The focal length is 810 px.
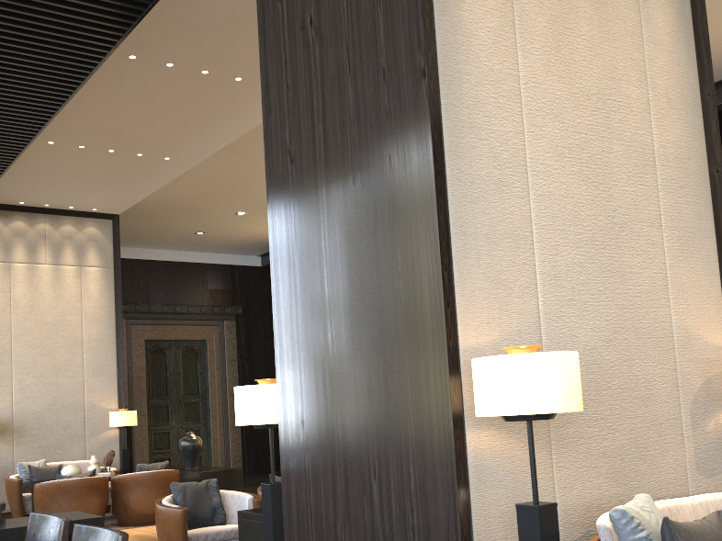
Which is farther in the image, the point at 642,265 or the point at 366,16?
the point at 642,265

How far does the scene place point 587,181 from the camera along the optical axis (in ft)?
12.6

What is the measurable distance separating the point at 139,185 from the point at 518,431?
8175 mm

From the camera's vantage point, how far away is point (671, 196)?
4231mm

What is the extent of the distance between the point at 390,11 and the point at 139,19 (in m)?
2.85

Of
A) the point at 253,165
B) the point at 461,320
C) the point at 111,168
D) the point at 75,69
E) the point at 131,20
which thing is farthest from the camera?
the point at 253,165

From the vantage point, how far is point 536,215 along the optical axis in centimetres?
358

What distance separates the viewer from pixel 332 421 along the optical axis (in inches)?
144

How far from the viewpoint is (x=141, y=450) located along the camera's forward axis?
14.4m

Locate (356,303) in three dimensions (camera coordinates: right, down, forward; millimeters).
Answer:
(-19, 146, 3563)

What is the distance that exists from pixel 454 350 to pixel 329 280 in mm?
825

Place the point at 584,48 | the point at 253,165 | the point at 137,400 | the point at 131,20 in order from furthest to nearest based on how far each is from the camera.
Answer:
the point at 137,400 → the point at 253,165 → the point at 131,20 → the point at 584,48

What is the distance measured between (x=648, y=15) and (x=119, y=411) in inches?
348

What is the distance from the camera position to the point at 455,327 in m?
3.17

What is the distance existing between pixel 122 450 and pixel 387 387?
27.9ft

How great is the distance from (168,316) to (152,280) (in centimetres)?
74

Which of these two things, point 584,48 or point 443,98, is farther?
point 584,48

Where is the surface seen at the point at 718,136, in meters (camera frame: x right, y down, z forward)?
(1.93, -0.72, 4.56)

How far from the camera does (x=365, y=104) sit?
359 centimetres

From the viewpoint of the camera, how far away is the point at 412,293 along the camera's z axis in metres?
3.27

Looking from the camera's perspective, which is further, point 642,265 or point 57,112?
point 57,112

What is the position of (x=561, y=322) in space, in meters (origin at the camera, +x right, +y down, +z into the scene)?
(0.87, 0.23, 3.56)

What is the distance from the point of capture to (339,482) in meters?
3.60
